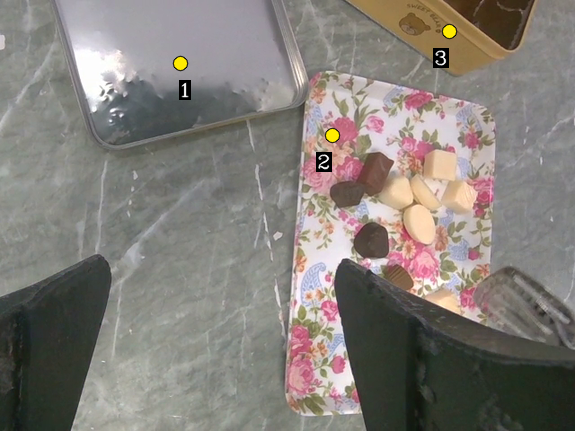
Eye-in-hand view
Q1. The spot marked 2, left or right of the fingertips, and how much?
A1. right: 9.2 centimeters

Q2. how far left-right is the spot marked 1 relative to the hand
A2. left: 4.2 centimeters

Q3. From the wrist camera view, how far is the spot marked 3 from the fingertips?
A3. 33.5 centimeters

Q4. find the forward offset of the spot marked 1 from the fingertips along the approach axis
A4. 21.5 centimeters

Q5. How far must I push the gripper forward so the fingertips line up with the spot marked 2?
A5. 20.1 centimeters

